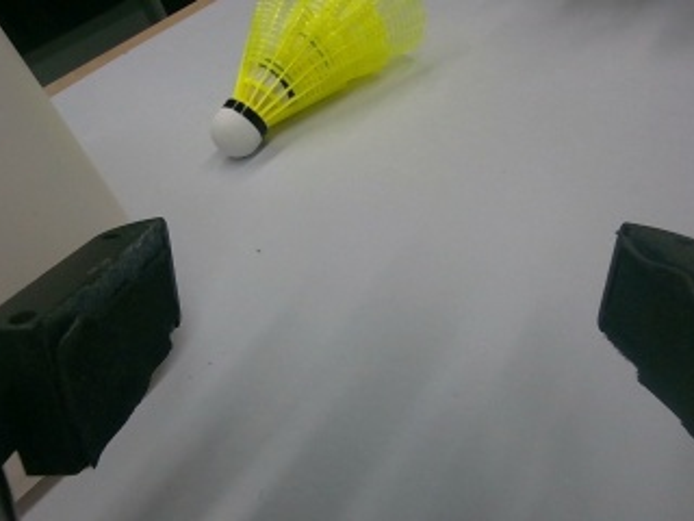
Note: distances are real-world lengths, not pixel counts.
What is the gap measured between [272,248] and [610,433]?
0.141 meters

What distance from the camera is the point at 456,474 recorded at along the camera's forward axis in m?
0.127

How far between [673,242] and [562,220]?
10.4 centimetres

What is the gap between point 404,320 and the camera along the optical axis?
0.541 feet

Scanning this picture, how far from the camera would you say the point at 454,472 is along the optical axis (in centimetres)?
12.7

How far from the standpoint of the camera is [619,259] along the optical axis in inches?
3.39

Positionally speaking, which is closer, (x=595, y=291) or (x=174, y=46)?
(x=595, y=291)

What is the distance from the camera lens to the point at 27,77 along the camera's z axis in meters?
0.128

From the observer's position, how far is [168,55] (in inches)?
15.55

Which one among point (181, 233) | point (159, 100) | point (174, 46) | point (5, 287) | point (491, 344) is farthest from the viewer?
point (174, 46)

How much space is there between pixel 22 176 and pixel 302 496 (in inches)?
4.55

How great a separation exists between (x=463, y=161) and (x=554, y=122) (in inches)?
1.98

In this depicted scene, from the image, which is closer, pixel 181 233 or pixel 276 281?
pixel 276 281

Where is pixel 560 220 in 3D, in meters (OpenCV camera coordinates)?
(0.083, -0.016, 0.181)

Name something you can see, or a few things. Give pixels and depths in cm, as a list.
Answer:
- shuttlecock (315, 57): 25.1 cm

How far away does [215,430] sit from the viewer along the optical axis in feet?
0.495

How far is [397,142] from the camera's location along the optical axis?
0.239m

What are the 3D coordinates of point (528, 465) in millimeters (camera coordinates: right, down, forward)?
(48, 55, 124)
